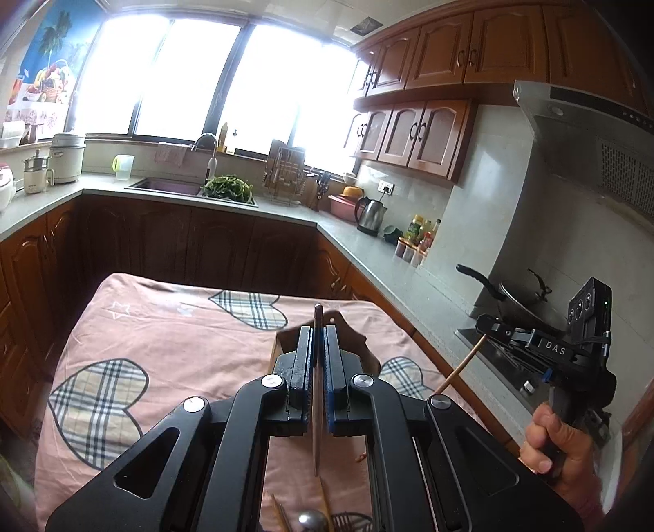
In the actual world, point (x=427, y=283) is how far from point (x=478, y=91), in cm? 88.7 cm
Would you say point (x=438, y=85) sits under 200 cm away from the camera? yes
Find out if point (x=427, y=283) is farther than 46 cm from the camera yes
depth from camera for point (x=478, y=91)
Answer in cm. 67.9 cm
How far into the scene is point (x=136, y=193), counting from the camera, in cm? 102.8 cm
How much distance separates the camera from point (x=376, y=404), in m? 0.067 m
